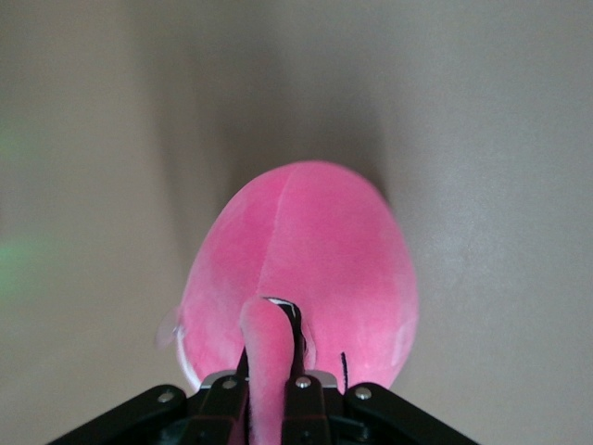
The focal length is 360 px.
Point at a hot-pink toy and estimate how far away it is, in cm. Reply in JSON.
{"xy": [308, 236], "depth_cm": 20.5}
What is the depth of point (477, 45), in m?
0.27
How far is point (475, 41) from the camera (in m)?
0.27
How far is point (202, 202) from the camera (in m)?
0.35
